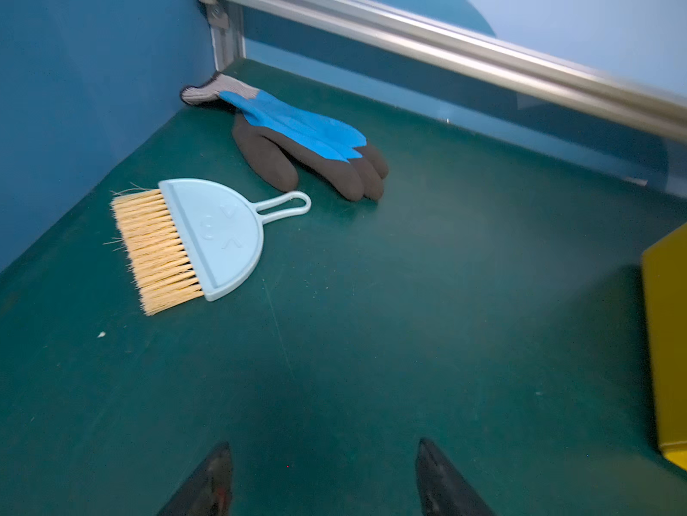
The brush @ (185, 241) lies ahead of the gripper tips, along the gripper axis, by 6 inches.
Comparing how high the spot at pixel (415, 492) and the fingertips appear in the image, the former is lower.
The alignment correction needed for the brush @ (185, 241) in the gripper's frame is 4 inches to the left and 0 inches up.
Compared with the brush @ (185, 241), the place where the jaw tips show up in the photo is lower.
